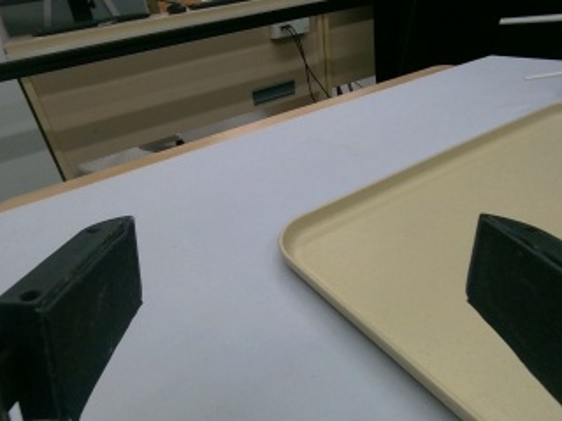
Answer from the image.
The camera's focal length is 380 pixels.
1. From where this photo was taken, how far away is the spot at (223, 79) in inches?
The spot at (223, 79) sits about 58.0 inches away.
2. Tell me how far into the scene the spot at (517, 197) sits, measured from the camera. Use inches.
11.3 inches or so.
3. Please determine whether the spot at (220, 74) is closer to the camera than the spot at (462, 349).
Nope.
4. Tell me the distance between the camera and the spot at (116, 102). Use inches.
Its depth is about 51.4 inches.
